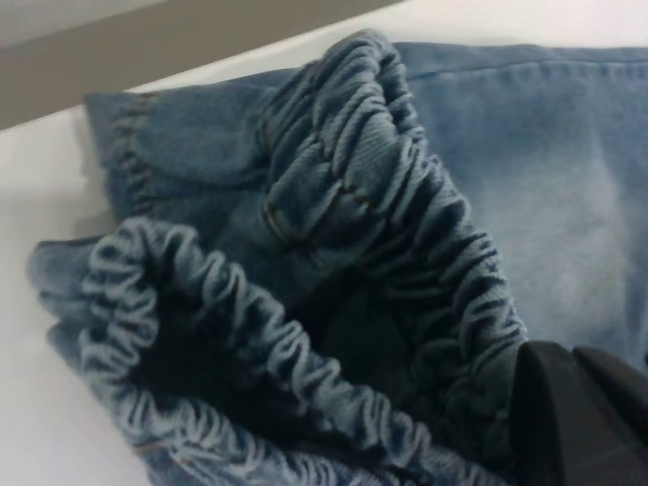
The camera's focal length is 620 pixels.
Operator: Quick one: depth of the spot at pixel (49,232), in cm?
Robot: 25.4 centimeters.
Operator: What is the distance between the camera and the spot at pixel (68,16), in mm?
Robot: 275 millimeters.
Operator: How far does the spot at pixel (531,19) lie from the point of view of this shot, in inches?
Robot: 15.2 inches.
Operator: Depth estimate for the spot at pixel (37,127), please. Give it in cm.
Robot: 25.4 centimeters.
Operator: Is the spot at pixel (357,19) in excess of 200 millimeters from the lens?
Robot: Yes.
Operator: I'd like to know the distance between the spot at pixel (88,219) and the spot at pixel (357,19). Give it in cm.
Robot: 17.6 centimeters.
